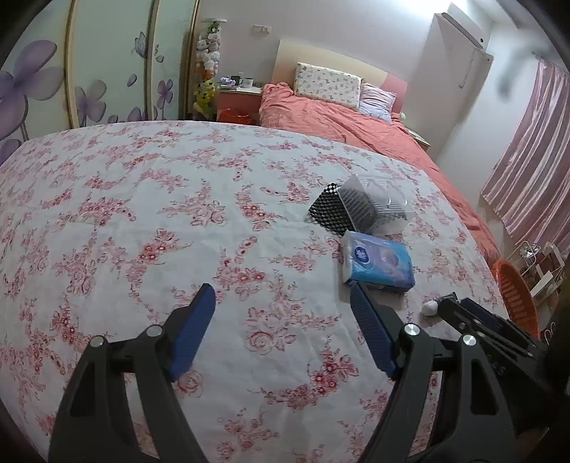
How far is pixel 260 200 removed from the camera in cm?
24.0

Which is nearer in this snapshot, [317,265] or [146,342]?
[146,342]

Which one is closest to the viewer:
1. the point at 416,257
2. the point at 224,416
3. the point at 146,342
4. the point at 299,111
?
the point at 146,342

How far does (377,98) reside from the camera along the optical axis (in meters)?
1.803

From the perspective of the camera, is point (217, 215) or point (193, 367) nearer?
point (193, 367)

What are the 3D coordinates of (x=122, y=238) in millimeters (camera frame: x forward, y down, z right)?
(165, 5, -151)

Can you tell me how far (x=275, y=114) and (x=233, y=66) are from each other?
1.049 metres

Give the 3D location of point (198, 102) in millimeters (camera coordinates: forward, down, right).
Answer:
(1743, -1265, -824)

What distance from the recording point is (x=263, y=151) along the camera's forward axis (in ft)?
1.045

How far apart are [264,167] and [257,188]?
0.164ft

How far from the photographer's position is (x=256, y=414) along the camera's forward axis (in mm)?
104

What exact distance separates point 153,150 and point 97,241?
0.568 feet

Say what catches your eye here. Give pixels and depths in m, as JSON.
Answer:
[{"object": "blue tissue pack", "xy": [379, 261], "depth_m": 0.187}, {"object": "white cap", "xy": [431, 308], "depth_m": 0.173}]

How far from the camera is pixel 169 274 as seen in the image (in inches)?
6.20

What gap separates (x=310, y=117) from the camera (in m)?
1.306

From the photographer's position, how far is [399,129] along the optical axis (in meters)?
1.786

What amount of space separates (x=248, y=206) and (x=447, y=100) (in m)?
3.191

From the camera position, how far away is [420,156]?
142.4 cm
